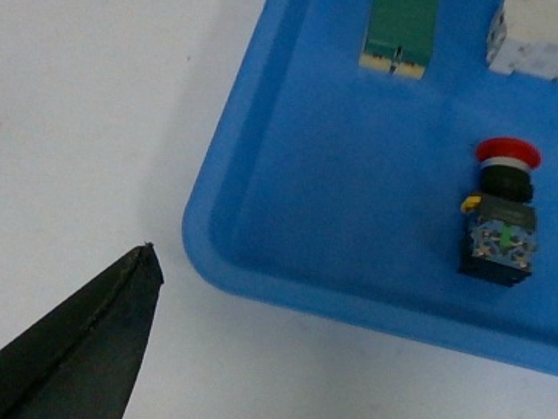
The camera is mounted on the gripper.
TCP approach distance the green terminal block: 276 millimeters
sideways move to the green terminal block: Right 34 millimeters
sensor-to-blue tray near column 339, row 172 distance: 345 millimeters
